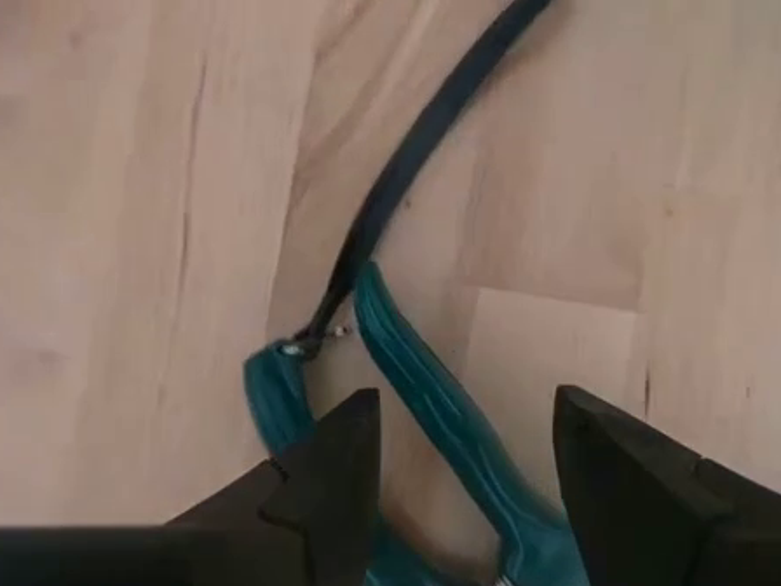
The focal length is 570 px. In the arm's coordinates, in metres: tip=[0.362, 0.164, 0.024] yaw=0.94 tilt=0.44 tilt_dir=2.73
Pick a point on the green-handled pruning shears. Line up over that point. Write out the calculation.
Green-handled pruning shears: pixel (422, 407)
Spot straight below the gripper: (471, 399)
Gap right in the picture ≈ -0.012 m
Gap up in the picture ≈ -0.001 m
Picture right, in the arm's axes = (cos(yaw), sin(yaw)) = (cos(0.94), sin(0.94)) = (0.590, 0.808)
Picture up, in the arm's axes = (-sin(yaw), cos(yaw)) = (-0.808, 0.590)
Move = gap right * picture right + gap up * picture up = -0.012 * (0.590, 0.808) + (-0.001) * (-0.808, 0.590) = (-0.006, -0.010) m
Goal = tip + move = (0.362, 0.164) + (-0.006, -0.010) = (0.356, 0.154) m
Length of the move = sqrt((-0.006)^2 + (-0.010)^2) = 0.012 m
Lined up before the move (within 0.02 m)? 0.012 < 0.02, so yes
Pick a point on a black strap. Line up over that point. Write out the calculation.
Black strap: pixel (408, 156)
Spot straight below the gripper: (471, 399)
Gap right in the picture ≈ -0.016 m
Gap up in the picture ≈ 0.060 m
Picture right, in the arm's axes = (cos(yaw), sin(yaw)) = (cos(0.94), sin(0.94)) = (0.590, 0.808)
Picture up, in the arm's axes = (-sin(yaw), cos(yaw)) = (-0.808, 0.590)
Move = gap right * picture right + gap up * picture up = -0.016 * (0.590, 0.808) + 0.060 * (-0.808, 0.590) = (-0.058, 0.022) m
Goal = tip + move = (0.362, 0.164) + (-0.058, 0.022) = (0.304, 0.186) m
Length of the move = sqrt((-0.058)^2 + 0.022^2) = 0.062 m
Lined up before the move (within 0.02 m)? 0.062 >= 0.02, so no
